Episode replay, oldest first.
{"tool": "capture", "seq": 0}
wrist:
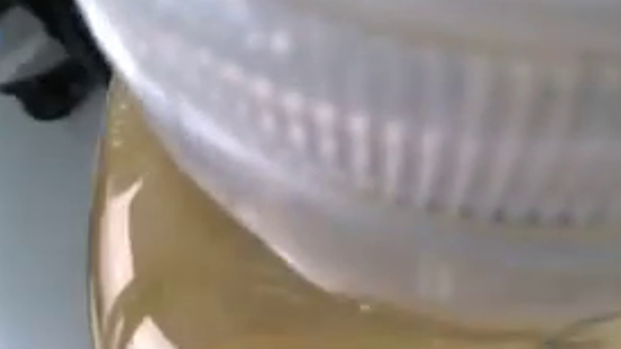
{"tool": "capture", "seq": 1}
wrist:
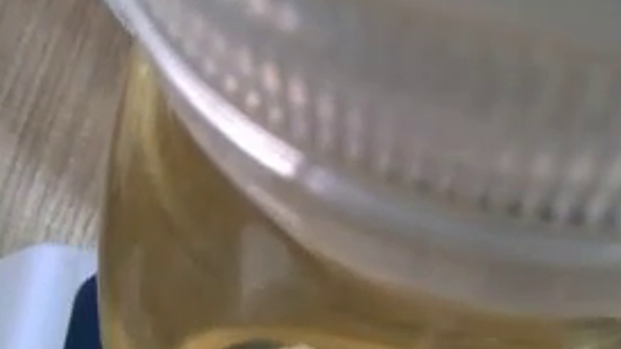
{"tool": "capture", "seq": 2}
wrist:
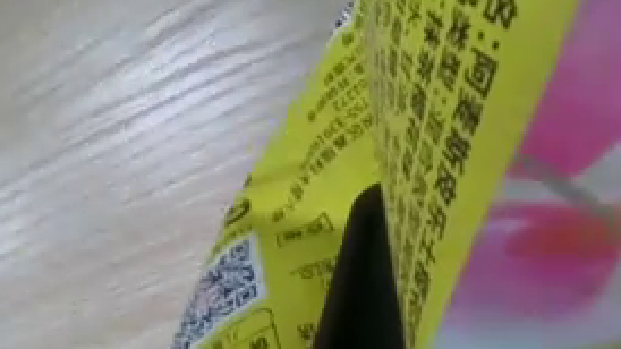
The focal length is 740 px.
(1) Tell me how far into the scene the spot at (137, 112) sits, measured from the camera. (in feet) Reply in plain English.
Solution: Measured from the camera, the spot at (137, 112) is 0.8ft away.
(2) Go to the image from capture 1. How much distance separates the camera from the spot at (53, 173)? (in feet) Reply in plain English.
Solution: The camera is separated from the spot at (53, 173) by 0.8ft.
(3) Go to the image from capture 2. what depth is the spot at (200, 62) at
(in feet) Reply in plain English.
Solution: The spot at (200, 62) lies at roughly 0.8ft from the camera.
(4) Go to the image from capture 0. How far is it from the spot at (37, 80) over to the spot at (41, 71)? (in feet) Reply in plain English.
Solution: The distance separating the spot at (37, 80) and the spot at (41, 71) is roughly 0.1ft.
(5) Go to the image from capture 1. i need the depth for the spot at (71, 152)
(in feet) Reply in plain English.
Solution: The distance from the camera to the spot at (71, 152) comes out to 0.9ft.
